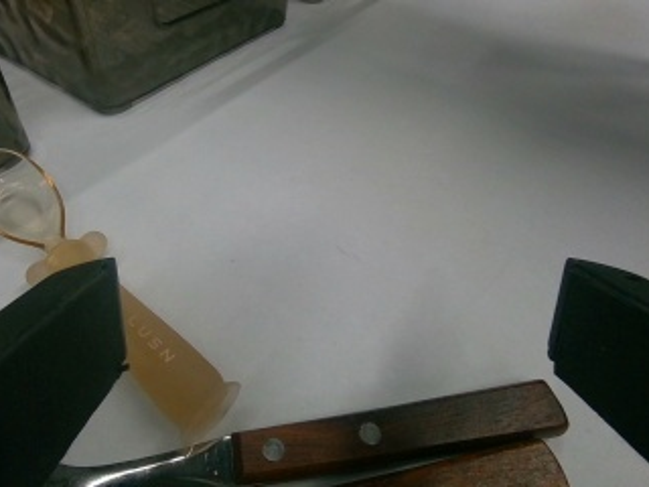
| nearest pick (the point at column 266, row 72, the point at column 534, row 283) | The point at column 534, row 283. |
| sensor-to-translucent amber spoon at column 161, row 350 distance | 11.8 centimeters. |
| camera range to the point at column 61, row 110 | 20.1 centimeters. |
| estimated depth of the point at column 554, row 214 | 21.1 centimeters. |
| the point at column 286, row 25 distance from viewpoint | 29.1 centimeters. |
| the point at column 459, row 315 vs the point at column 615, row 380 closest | The point at column 615, row 380. |
